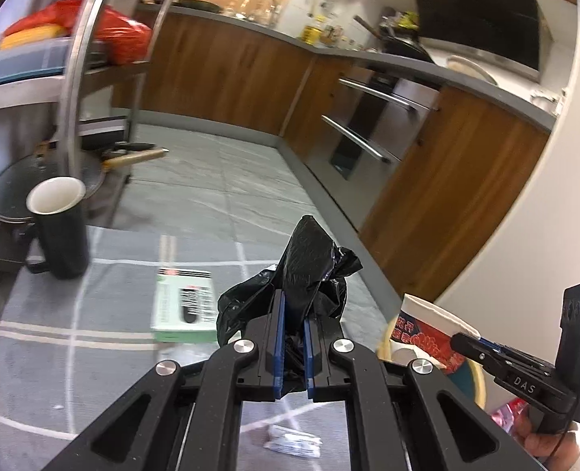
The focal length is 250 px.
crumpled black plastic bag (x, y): (297, 273)
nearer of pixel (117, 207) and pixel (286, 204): pixel (117, 207)
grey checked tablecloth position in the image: (93, 330)
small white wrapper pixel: (292, 448)
